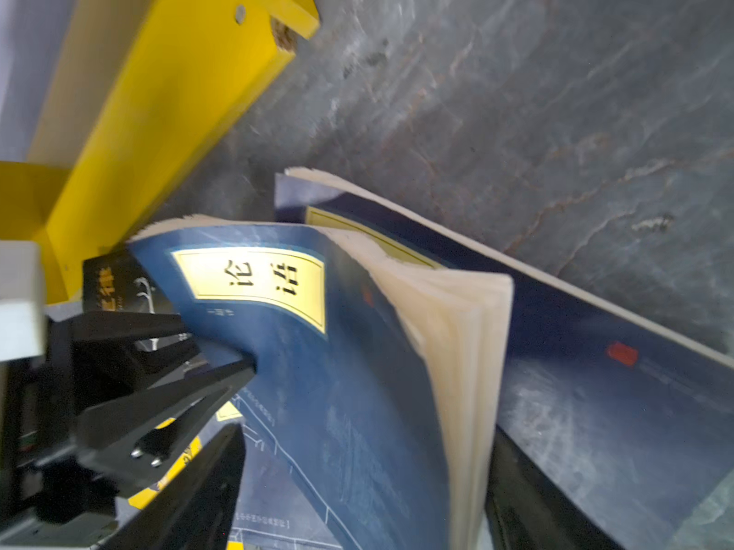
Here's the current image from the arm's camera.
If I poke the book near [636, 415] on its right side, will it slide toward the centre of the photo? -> Yes.
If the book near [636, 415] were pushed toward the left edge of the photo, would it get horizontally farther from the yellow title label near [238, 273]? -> No.
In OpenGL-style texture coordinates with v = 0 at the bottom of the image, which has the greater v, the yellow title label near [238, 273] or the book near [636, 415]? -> The yellow title label.
